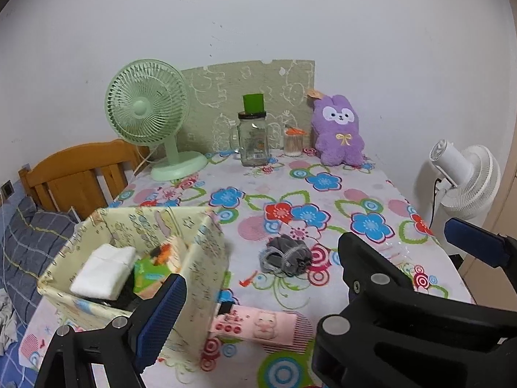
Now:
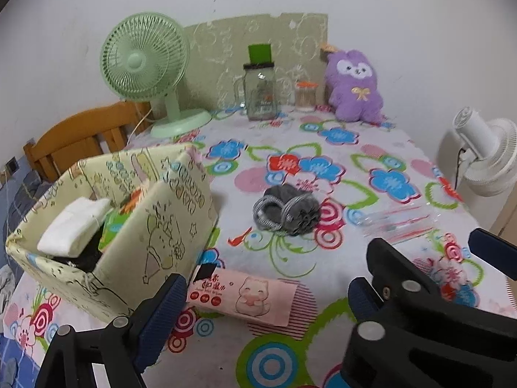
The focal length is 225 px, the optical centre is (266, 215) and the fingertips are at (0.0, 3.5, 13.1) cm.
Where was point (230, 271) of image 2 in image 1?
[245, 307]
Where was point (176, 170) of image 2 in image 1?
[204, 233]
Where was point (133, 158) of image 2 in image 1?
[157, 214]
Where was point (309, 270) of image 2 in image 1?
[305, 303]
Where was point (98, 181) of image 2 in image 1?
[119, 229]
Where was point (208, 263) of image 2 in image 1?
[226, 301]
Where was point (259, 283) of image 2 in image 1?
[269, 315]
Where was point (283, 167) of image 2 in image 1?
[278, 216]
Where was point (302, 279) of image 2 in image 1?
[300, 310]
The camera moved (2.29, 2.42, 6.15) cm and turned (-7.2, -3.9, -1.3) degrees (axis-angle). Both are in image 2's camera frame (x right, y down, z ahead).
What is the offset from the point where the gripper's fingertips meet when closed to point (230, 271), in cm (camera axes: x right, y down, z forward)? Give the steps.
Match in image 1: (245, 307)
Lens distortion: small
Without the rotation = (245, 307) rotated by (7.2, 3.9, 1.3) degrees = (259, 275)
Parallax in x = 259 − 230 = 29 px
Pixels from centre = 259 − 266 = -7 px
Depth = (focal length × move right − pixels from centre × move ahead) / parallax = (225 × 2.29 − (-7) × 6.15) / 29 = (515.25 − (-43.05)) / 29 = 558.3 / 29 = 19.3 cm
Right of the camera ≈ -3.1 cm
Down from the camera ≈ 5.0 cm
Offset = (right, down, depth) − fingertips = (-3.1, 5.0, 19.3) − (0.0, 3.5, 13.1) = (-3.1, 1.5, 6.2) cm
Between the fingers? no
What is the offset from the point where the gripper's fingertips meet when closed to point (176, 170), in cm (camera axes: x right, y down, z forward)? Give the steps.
Match in image 1: (204, 233)
Lens distortion: too large to triangulate
Depth by eye ≈ 16.4 cm
Right of the camera ≈ -7.0 cm
Down from the camera ≈ -3.5 cm
Offset = (right, down, depth) − fingertips = (-7.0, -3.5, 16.4) − (0.0, 3.5, 13.1) = (-7.0, -7.0, 3.3) cm
Between the fingers? no
